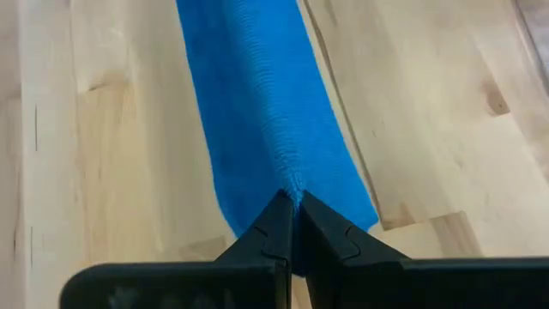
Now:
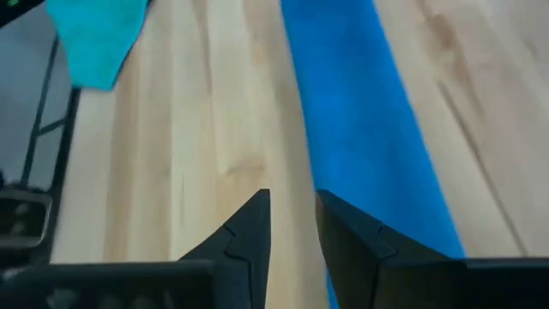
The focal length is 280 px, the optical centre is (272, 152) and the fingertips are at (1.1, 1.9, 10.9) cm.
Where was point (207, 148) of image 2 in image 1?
[65, 65]
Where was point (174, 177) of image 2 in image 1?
[25, 100]
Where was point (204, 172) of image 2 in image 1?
[62, 91]
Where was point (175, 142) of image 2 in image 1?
[25, 59]
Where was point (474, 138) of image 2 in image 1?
[326, 47]
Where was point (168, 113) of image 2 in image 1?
[16, 21]
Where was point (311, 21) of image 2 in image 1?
out of view
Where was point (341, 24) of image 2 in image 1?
out of view
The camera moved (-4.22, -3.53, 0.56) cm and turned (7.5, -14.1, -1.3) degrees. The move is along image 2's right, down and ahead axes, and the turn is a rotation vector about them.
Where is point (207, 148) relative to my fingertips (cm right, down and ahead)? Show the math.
In image 1: (65, 65)
Lens distortion: small
Without the rotation = (65, 65) rotated by (-7.5, 14.1, 1.3) degrees = (162, 109)
Parallax in x = 162 - 207 = -45 px
Pixels from centre = 162 - 272 = -110 px
Depth = (focal length · move right - pixels from centre · move ahead) / parallax = (280 · (-4.22) - (-110) · 0.56) / (-45) = (-1181.6 - (-61.6)) / (-45) = -1120 / (-45) = 24.9 cm
Right of the camera = (x - centre x) · depth / focal length = (207 - 272) · 24.9 / 280 = -5.8 cm
Down from the camera = (y - centre y) · depth / focal length = (148 - 152) · 24.9 / 280 = -0.4 cm
From the fingertips = (right, down, depth) - fingertips = (-5.8, -0.4, 24.9) - (1.1, 1.9, 10.9) = (-6.9, -2.3, 14.0) cm
Between the fingers? no
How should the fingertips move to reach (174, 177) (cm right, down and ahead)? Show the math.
In image 1: (25, 100)
Lens distortion: small
Without the rotation = (25, 100) rotated by (-7.5, 14.1, 1.3) degrees = (130, 139)
Parallax in x = 130 - 174 = -44 px
Pixels from centre = 130 - 272 = -142 px
Depth = (focal length · move right - pixels from centre · move ahead) / parallax = (280 · (-4.22) - (-142) · 0.56) / (-44) = (-1181.6 - (-79.52)) / (-44) = -1102.08 / (-44) = 25.0 cm
Right of the camera = (x - centre x) · depth / focal length = (174 - 272) · 25.0 / 280 = -8.8 cm
Down from the camera = (y - centre y) · depth / focal length = (177 - 152) · 25.0 / 280 = 2.2 cm
From the fingertips = (right, down, depth) - fingertips = (-8.8, 2.2, 25.0) - (1.1, 1.9, 10.9) = (-9.9, 0.3, 14.1) cm
Between the fingers? no
